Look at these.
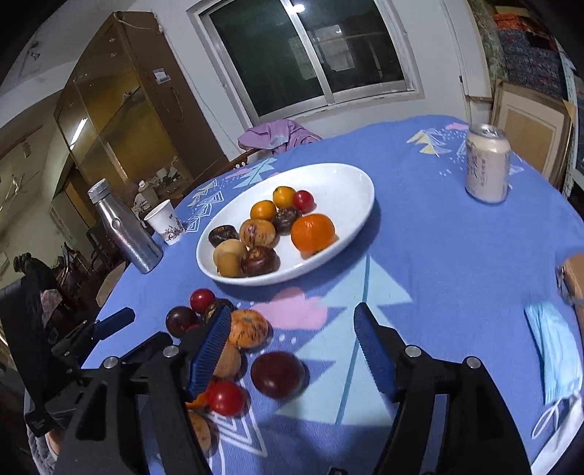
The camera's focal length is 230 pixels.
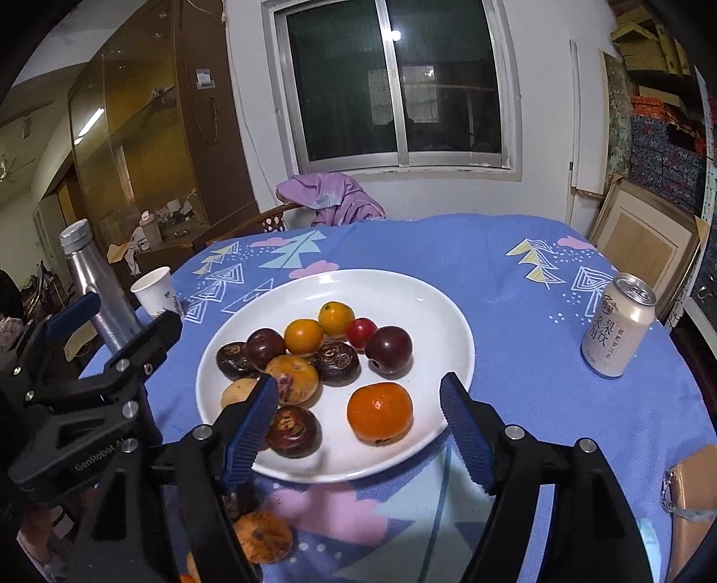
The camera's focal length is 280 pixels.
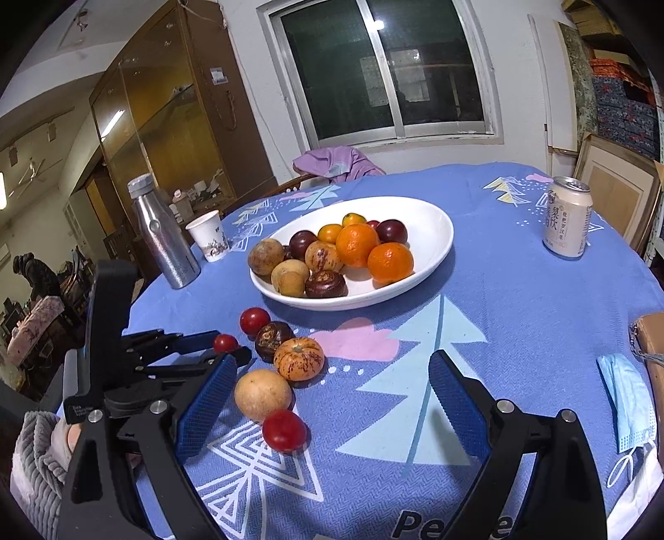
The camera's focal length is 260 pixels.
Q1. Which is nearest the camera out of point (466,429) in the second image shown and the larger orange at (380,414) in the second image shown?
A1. point (466,429) in the second image shown

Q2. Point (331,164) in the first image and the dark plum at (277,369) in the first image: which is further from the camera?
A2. point (331,164) in the first image

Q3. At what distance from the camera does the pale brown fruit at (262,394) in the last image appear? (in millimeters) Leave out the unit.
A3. 168

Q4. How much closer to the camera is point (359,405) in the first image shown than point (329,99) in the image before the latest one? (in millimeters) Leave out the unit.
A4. 1020

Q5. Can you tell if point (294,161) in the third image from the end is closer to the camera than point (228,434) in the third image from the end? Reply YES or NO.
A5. NO.

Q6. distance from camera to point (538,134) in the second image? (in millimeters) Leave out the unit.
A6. 902

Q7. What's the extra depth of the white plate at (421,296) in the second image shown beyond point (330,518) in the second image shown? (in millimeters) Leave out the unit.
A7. 143

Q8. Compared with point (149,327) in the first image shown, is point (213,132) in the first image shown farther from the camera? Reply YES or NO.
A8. YES.

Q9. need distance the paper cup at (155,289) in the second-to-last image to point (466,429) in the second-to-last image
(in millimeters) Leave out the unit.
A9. 404

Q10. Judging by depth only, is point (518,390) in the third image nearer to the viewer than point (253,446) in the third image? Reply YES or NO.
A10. YES.

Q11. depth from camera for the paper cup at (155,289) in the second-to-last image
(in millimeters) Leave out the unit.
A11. 312

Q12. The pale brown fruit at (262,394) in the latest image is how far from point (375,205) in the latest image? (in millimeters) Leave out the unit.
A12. 326

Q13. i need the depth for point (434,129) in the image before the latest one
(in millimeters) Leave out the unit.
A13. 1138

